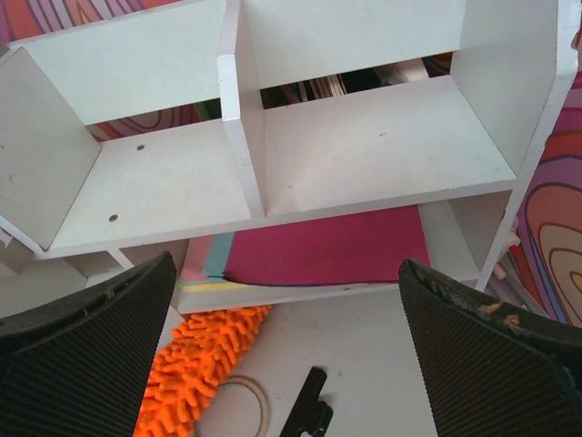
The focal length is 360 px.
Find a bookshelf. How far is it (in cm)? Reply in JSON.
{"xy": [449, 145], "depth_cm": 28.2}
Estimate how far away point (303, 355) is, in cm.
45.2
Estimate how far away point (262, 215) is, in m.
0.27
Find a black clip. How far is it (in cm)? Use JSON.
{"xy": [312, 414], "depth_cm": 39.6}
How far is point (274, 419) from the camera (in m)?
0.41
